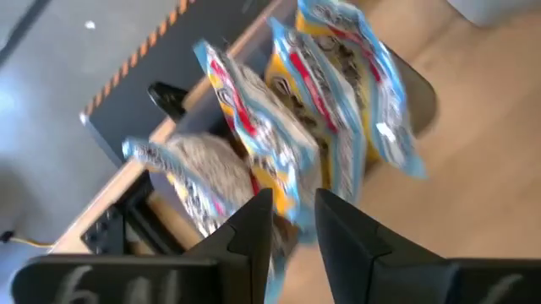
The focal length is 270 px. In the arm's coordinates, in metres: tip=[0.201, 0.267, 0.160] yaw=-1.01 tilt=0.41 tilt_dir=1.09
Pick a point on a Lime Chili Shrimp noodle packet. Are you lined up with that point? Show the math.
Lime Chili Shrimp noodle packet: at (281, 144)
Spot straight below the gripper: (305, 191)
Error right in the image ≈ -0.013 m
Error up in the image ≈ 0.024 m
Image right, in the arm's axes = (cos(yaw), sin(yaw)) = (cos(-1.01), sin(-1.01)) = (0.532, -0.847)
Image up, in the arm's axes = (-sin(yaw), cos(yaw)) = (0.847, 0.532)
Move = error right × image right + error up × image up = -0.013 × (0.532, -0.847) + 0.024 × (0.847, 0.532) = (0.013, 0.024) m
Target = tip + move = (0.201, 0.267) + (0.013, 0.024) = (0.214, 0.291) m
Length of the move = √(0.013² + 0.024²) = 0.027 m
Lined up (within 0.02 m)? 0.027 ≥ 0.02, so no
